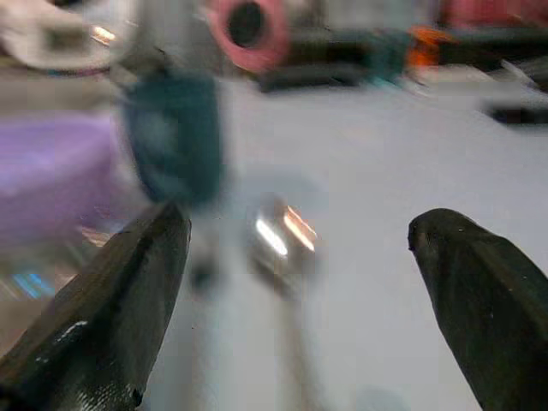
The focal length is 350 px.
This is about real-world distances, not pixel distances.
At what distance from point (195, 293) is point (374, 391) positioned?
0.10 m

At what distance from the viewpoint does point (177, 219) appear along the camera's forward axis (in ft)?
0.30

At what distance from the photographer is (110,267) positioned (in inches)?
2.57

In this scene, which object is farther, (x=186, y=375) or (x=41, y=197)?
(x=41, y=197)

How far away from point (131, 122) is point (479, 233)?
0.694 ft

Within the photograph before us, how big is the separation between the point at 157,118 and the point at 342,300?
0.15 metres

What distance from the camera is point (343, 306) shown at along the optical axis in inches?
7.15

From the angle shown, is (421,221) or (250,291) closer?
(421,221)

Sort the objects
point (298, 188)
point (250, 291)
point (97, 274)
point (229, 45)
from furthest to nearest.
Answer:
point (229, 45), point (298, 188), point (250, 291), point (97, 274)

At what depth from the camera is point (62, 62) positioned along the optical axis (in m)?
0.76

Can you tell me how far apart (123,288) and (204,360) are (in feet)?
0.36

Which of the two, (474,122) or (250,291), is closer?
(250,291)

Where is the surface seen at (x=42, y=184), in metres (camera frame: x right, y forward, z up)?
(-0.127, 0.192, 0.009)

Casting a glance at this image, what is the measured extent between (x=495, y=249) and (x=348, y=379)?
10.1 centimetres

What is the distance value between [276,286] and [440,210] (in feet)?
0.39

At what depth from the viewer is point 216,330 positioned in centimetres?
17.1

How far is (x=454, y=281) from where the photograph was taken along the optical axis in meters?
0.08

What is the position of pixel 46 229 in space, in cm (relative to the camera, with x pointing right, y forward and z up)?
(-13.8, 21.2, -1.8)

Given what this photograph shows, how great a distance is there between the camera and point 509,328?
6.2 centimetres

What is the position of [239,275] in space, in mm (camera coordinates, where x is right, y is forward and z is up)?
(-19, 203, -44)

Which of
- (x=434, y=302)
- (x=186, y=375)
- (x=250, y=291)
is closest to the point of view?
(x=434, y=302)

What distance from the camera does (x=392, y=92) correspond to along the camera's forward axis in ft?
1.97

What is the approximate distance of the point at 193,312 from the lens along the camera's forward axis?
18.0cm
